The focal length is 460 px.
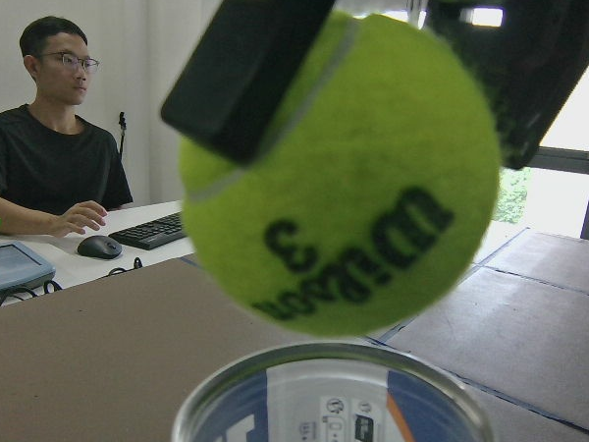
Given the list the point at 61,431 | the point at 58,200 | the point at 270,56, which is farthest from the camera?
the point at 58,200

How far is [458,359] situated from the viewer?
53.9cm

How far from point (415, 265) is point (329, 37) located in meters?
0.082

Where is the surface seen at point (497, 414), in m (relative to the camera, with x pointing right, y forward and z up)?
(0.198, 0.445, -0.189)

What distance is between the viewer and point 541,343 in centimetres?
58.9

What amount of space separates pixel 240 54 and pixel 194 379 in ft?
1.308

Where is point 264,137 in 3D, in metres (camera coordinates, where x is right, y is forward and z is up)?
(-0.010, 0.152, 0.028)

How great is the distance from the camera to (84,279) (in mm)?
935

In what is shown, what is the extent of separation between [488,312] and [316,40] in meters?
0.620

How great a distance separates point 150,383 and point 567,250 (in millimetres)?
926

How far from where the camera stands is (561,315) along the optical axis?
67.2cm

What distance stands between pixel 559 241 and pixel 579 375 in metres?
0.643

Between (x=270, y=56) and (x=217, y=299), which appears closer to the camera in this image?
(x=270, y=56)

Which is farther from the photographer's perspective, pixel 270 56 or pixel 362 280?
pixel 362 280

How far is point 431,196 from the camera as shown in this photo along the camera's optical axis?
6.00 inches

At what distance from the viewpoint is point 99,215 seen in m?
1.140

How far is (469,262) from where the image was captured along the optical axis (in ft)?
0.553

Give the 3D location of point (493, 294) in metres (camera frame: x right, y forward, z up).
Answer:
(0.321, 0.738, -0.118)

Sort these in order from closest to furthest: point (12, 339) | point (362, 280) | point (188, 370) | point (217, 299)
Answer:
point (362, 280) < point (188, 370) < point (12, 339) < point (217, 299)

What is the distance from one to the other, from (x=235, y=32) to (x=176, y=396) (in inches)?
15.18

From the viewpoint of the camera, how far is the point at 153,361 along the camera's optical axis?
1.621 ft

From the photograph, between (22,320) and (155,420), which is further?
(22,320)

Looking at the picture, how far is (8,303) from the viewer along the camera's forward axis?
0.799 meters
